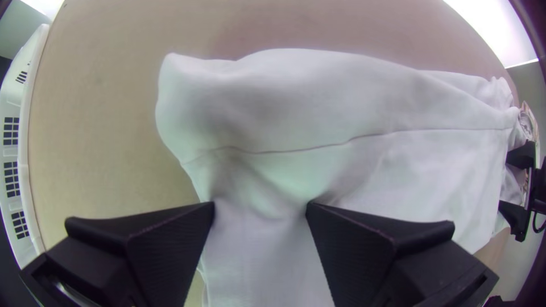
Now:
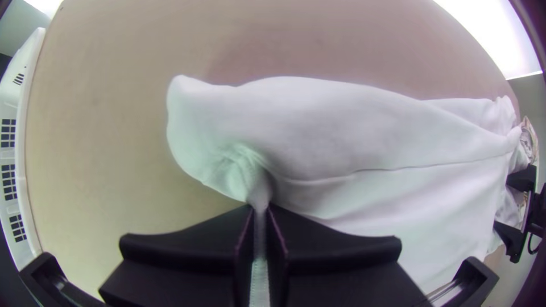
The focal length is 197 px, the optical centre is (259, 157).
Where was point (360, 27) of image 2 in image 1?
[357, 25]
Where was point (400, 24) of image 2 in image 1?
[393, 21]
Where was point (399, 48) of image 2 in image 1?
[393, 41]
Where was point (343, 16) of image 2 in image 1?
[343, 16]
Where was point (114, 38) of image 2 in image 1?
[145, 33]
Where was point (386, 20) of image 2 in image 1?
[380, 18]
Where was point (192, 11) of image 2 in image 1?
[216, 12]
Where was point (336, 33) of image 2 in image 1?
[337, 30]
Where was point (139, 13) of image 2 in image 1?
[168, 13]
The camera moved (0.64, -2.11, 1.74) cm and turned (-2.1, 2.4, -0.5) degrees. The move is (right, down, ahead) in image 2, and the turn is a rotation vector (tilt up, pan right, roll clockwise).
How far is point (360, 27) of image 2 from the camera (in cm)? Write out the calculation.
In image 1: (357, 25)
Lens distortion: too large to triangulate
Depth by eye ~ 10.0 cm
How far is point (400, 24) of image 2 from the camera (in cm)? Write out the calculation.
In image 1: (393, 21)
Lens distortion: too large to triangulate
Depth by eye ~ 10.1 cm
